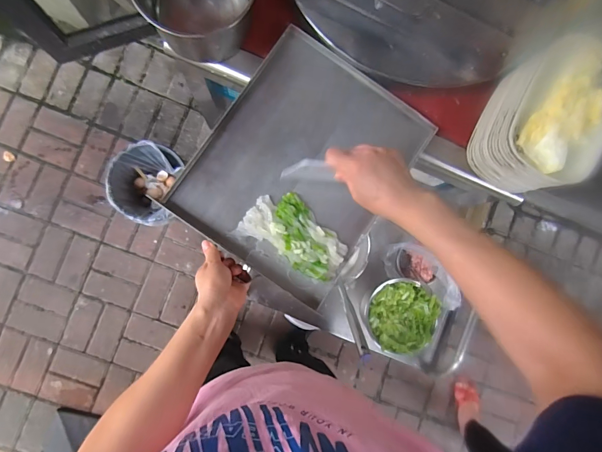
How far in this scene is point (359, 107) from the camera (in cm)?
54.6

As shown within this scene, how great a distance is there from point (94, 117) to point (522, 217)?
1464mm

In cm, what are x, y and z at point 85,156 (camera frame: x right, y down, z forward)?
(-70.8, -22.8, 113.0)

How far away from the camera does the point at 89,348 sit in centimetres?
110.4

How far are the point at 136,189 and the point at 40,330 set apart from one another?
0.550 m

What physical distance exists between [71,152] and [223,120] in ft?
2.904

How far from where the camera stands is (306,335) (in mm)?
1136

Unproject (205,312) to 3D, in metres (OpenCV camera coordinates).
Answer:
(-0.111, 0.100, 0.400)

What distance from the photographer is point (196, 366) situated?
0.381 m

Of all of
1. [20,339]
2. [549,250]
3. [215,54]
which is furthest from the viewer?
[549,250]

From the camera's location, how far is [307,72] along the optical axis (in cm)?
52.9

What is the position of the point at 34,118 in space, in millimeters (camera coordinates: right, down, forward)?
(-840, -339, 1083)

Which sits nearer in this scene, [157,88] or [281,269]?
[281,269]

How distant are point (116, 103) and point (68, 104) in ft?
0.475

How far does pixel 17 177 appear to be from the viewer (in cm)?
107.3

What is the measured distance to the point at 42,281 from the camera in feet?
3.572

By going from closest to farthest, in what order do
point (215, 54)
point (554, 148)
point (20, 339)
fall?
point (554, 148) → point (215, 54) → point (20, 339)

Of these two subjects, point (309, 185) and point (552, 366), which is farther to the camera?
point (309, 185)

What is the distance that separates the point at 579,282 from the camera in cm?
117.1

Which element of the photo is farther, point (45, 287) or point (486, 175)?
point (45, 287)

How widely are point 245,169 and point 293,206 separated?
0.089 meters

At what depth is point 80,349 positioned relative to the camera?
1.097 meters

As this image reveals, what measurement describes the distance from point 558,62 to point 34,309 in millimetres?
1406
